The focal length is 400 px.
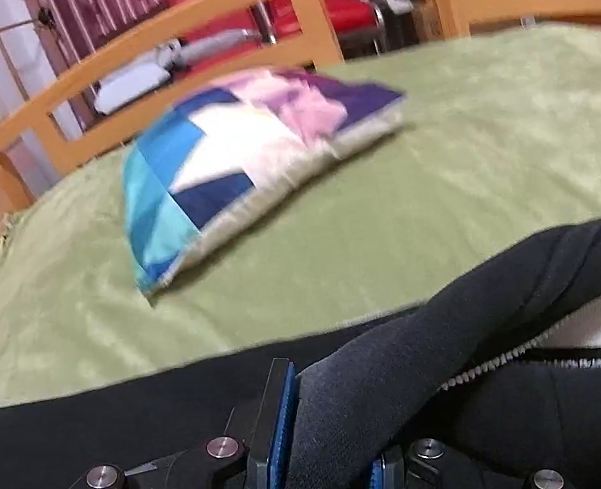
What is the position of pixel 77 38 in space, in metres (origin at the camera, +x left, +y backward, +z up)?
(1.256, -1.744, 1.161)

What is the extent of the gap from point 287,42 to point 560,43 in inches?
20.75

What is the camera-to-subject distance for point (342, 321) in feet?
0.903

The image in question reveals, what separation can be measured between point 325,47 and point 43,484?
2.589 feet

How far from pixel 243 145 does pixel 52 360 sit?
1.028 feet

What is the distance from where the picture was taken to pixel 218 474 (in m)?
0.070

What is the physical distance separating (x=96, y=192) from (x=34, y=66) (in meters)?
1.875

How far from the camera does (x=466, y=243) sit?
0.290 metres

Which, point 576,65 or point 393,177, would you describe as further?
point 576,65

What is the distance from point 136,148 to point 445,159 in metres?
0.379

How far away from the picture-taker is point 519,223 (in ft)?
0.934

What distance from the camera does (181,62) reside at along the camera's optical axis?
4.961ft

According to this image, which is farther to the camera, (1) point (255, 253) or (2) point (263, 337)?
(1) point (255, 253)

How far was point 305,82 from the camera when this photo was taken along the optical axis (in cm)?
46.0

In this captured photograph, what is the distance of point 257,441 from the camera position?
0.083 metres

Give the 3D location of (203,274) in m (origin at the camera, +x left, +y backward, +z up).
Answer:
(0.094, -0.376, -0.028)

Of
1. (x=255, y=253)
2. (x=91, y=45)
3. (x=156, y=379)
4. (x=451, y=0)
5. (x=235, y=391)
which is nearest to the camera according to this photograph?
(x=235, y=391)

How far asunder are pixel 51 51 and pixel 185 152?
2234 mm

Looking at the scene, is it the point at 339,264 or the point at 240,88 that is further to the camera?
the point at 240,88

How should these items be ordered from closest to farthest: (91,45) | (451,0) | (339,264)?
1. (339,264)
2. (451,0)
3. (91,45)

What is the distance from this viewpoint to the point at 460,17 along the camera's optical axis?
66.3 centimetres

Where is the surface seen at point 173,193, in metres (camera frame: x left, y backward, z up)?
(0.125, -0.374, 0.051)

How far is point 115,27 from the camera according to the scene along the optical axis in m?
1.730
